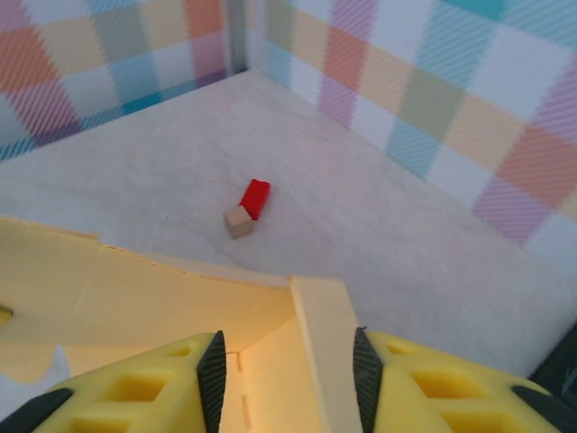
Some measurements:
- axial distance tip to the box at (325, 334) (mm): 74
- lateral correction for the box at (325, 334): right
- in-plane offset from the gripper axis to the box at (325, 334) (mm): right: 20; down: 66
